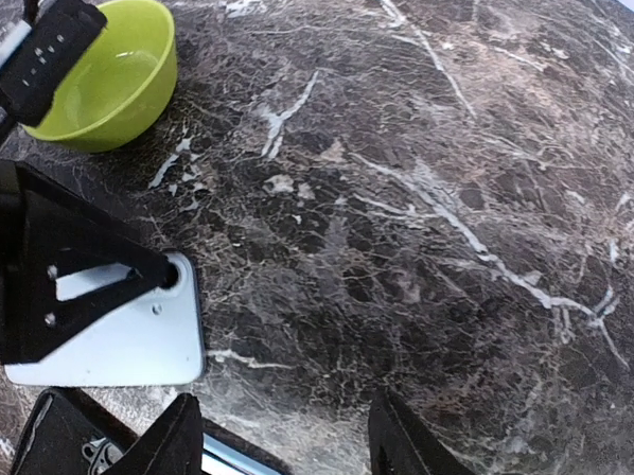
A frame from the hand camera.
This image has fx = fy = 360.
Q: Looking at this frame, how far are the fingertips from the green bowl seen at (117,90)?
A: Right now, the green bowl seen at (117,90) is 22.5 centimetres from the gripper tips.
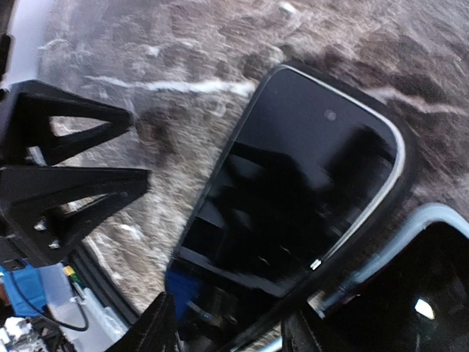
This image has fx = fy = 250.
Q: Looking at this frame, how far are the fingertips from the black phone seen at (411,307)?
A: Right now, the black phone seen at (411,307) is 7.5 centimetres from the gripper tips.
